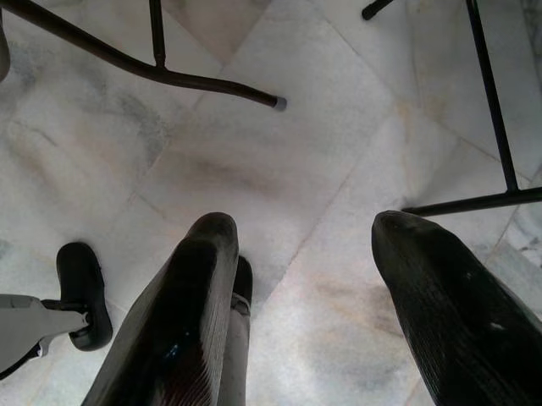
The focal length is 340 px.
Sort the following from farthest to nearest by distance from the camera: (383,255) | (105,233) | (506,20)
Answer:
(506,20)
(105,233)
(383,255)

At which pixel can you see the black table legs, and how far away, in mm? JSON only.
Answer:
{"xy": [170, 76], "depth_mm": 522}

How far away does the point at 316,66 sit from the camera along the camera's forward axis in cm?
67.5

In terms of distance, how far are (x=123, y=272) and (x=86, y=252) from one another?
74 millimetres

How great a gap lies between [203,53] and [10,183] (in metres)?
0.438

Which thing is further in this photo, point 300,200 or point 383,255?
point 300,200

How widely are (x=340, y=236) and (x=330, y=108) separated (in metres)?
0.249

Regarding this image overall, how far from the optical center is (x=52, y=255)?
2.063 feet

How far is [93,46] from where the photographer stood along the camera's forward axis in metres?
0.424

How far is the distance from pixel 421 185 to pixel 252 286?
14.85 inches

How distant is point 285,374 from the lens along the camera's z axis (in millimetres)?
625

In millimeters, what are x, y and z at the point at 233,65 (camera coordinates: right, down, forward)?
(-74, -266, 670)

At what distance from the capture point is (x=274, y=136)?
2.161 ft

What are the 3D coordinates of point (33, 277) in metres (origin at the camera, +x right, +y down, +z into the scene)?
(-0.435, 0.141, 0.625)

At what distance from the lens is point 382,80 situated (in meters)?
0.677

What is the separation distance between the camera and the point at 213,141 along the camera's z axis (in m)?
0.654

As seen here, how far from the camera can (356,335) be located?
2.079 feet

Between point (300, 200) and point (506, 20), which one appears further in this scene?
point (506, 20)
